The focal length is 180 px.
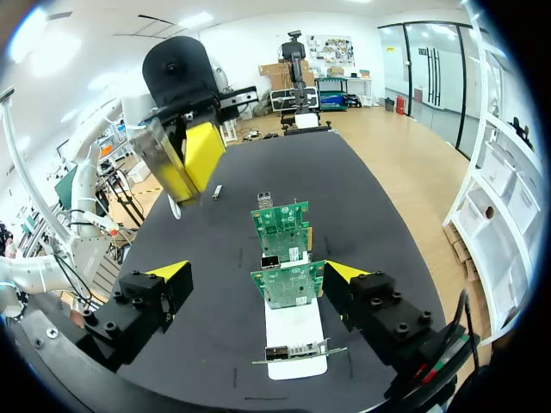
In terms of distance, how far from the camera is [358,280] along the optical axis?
0.222 ft

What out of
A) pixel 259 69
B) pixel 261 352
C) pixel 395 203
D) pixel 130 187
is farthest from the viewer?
pixel 259 69

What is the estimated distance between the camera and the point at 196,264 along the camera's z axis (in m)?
0.332

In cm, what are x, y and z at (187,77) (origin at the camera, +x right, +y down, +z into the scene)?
(-7.4, -11.9, 13.4)

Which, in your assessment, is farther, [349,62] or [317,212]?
[349,62]

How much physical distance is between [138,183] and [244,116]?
2.409 metres

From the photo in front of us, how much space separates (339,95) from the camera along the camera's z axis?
3043 millimetres

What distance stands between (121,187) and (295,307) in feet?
5.388

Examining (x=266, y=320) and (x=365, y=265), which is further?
(x=365, y=265)

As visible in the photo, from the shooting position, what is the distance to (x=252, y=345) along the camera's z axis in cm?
20.1

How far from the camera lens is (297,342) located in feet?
0.630

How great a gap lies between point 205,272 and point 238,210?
0.559 feet

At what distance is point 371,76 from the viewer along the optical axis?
3.048 m

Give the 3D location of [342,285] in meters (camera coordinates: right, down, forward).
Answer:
(0.039, 0.042, 0.077)

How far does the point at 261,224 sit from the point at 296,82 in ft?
7.345

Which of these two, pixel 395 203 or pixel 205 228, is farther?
pixel 395 203

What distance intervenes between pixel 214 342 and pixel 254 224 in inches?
9.82

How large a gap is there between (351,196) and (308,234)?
22.4 cm

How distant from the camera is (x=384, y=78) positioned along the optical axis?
3.059 m

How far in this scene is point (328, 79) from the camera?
291.0cm

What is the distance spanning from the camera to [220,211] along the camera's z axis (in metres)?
0.442

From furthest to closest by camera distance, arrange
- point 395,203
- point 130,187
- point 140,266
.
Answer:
point 130,187 → point 395,203 → point 140,266

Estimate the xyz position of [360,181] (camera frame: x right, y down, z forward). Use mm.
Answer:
(252, -50, 426)
